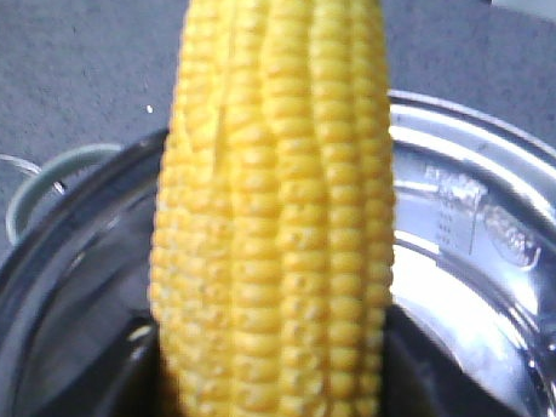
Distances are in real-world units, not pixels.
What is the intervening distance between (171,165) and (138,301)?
17.7 centimetres

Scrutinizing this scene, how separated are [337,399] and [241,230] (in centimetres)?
2.8

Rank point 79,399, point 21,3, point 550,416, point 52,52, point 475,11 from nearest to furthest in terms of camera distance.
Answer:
point 79,399 → point 550,416 → point 475,11 → point 52,52 → point 21,3

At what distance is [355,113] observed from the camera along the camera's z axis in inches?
3.72

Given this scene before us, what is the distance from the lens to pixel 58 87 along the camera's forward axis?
0.528 meters

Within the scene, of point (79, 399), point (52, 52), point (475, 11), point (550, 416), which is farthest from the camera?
point (52, 52)

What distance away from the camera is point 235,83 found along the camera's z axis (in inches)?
3.66

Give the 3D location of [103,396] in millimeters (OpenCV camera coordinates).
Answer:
(-23, 25, 80)

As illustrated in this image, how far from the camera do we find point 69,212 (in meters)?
0.245

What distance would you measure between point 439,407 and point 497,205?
173 mm

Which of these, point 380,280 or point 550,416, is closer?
point 380,280

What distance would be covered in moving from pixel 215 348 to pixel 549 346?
17.0cm

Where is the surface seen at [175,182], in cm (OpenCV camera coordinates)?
(-1.7, -0.4, 9.6)

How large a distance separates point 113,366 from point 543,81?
1.395 feet

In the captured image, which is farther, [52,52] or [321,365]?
[52,52]

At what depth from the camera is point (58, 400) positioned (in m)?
0.076

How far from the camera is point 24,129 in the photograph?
49.8 centimetres

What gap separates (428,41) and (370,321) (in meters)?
0.436

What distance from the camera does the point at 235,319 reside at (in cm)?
8.6

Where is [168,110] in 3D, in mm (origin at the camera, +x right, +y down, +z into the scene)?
(-89, -80, 481)

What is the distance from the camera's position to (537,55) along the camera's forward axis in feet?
1.491

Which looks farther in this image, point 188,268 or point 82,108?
point 82,108

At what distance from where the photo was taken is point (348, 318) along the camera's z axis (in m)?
0.088
